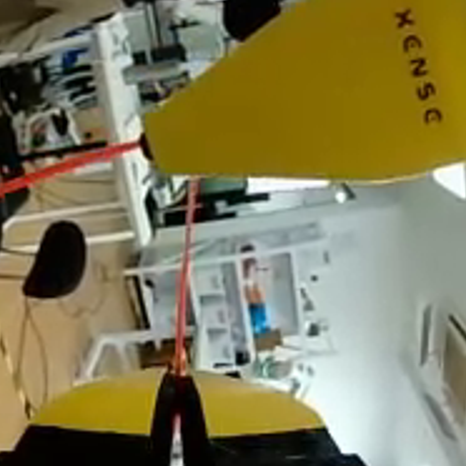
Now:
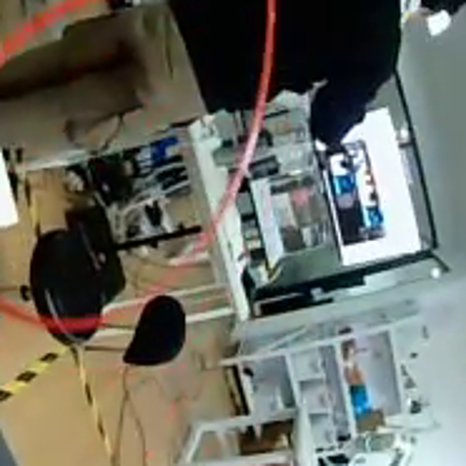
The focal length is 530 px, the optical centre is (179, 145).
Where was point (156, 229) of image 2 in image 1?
[62, 138]
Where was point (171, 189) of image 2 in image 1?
[79, 99]
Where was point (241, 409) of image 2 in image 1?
[141, 322]
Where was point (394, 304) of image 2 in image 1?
[297, 226]
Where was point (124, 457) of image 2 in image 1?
[25, 373]
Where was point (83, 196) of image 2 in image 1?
out of view
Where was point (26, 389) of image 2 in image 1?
out of view
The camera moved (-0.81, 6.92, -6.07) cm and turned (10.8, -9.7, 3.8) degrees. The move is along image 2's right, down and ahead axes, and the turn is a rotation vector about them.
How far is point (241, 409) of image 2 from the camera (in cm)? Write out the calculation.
Match in image 1: (141, 322)
Lens distortion: too large to triangulate
Estimated depth ≈ 428.7 cm
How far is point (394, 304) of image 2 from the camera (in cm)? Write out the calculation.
Match in image 1: (297, 226)
Lens distortion: too large to triangulate
Estimated depth ≈ 435.9 cm
